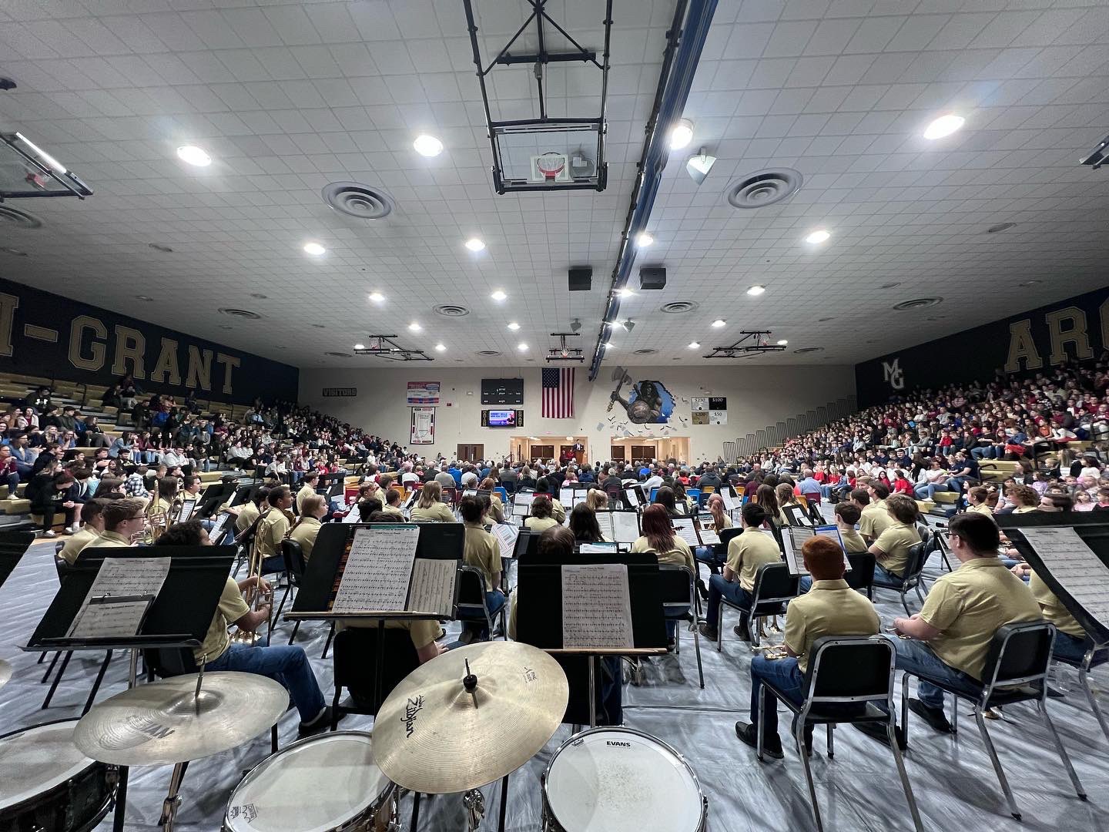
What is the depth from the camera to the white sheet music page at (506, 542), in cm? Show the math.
Opposite edges: (505, 522), (505, 558)
Physical size parallel to the image plane ≈ 33.1 cm
Apparent size = 558 − 522 = 36 px
Focal length ≈ 430 px
Distance = focal length × physical size / apparent size = 430 × 33.1 / 36 = 395.4 cm
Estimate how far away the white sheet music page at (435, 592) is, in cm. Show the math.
Opposite edges: (445, 559), (435, 618)
Physical size parallel to the image plane ≈ 27.1 cm
Apparent size = √((445 − 435)² + (618 − 559)²) = 60 px
Distance = focal length × physical size / apparent size = 430 × 27.1 / 60 = 194.2 cm
